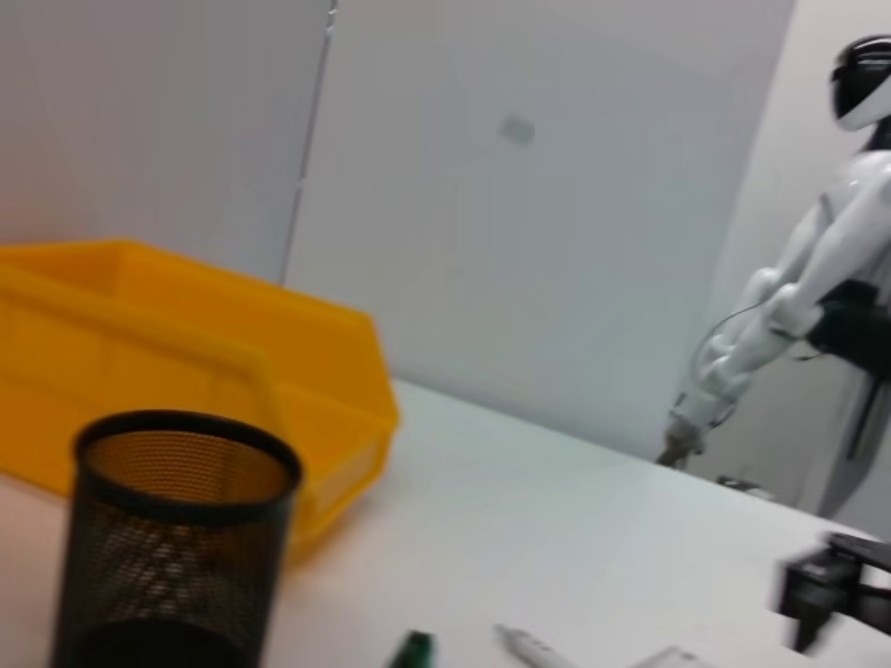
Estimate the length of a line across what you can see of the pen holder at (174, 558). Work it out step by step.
Real span ~ 7.3 cm
Edges: (69, 534), (282, 557)
Apparent span = sqrt((282 - 69)**2 + (557 - 534)**2) = 214 px
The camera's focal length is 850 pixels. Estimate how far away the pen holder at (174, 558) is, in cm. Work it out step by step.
Depth = focal length * real span / apparent span = 850 * 7.3 / 214 = 29.0 cm
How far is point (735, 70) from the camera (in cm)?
73.0
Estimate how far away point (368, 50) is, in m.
0.794
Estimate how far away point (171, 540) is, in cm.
28.0
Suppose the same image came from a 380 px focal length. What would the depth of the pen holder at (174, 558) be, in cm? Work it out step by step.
Depth = focal length * real span / apparent span = 380 * 7.3 / 214 = 13.0 cm
